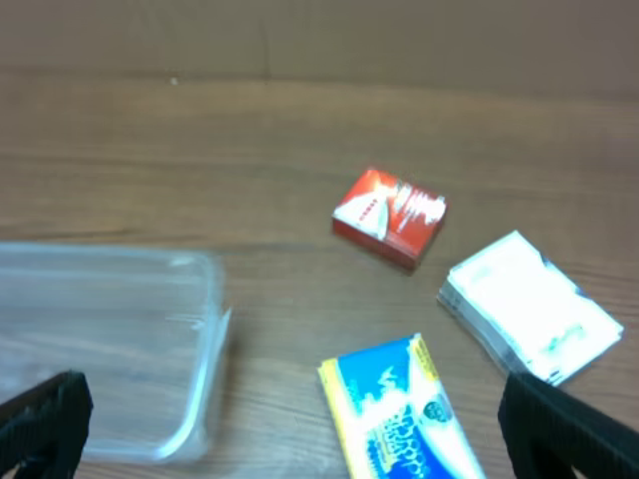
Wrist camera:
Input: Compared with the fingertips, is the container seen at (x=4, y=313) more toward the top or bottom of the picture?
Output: top
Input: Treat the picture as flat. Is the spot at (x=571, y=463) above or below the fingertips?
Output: below
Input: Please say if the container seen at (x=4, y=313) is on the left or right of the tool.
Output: left
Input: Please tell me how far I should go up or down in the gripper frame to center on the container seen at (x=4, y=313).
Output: 6.1 in down
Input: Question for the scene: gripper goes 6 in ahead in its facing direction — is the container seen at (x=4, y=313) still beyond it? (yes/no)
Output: yes
